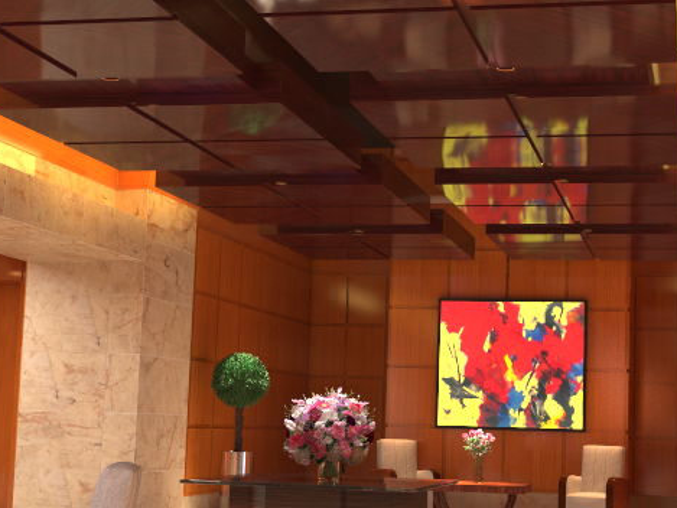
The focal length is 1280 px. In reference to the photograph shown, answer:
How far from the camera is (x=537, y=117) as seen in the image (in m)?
8.76

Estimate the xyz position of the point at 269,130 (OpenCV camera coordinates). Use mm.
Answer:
(-504, -908, 9538)

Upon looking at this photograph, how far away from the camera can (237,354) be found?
50.1ft

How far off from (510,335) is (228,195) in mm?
5794

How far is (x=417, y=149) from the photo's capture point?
994 centimetres

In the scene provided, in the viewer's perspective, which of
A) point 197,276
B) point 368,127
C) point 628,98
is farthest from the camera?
point 197,276

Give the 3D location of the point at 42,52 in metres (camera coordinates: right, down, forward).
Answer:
(-1.77, -1.21, 7.90)

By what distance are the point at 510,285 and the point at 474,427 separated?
6.44 ft

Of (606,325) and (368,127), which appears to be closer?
(368,127)

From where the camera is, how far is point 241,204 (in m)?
12.8

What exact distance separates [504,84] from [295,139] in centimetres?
210

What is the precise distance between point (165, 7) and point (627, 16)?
7.93ft

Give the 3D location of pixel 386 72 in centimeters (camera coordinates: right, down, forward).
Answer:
(31, -115, 819)

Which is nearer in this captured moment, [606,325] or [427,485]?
[427,485]

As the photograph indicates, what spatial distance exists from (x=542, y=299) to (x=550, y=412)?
1488 mm

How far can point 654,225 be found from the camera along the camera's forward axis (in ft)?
44.6

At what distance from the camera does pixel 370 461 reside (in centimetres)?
1938

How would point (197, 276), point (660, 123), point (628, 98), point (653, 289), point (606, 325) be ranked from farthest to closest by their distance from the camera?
1. point (653, 289)
2. point (606, 325)
3. point (197, 276)
4. point (660, 123)
5. point (628, 98)

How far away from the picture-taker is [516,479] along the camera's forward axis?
1659 centimetres

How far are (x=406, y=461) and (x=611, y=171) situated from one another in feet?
22.0

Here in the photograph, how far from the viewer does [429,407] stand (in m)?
17.0

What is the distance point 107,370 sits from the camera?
43.4 ft
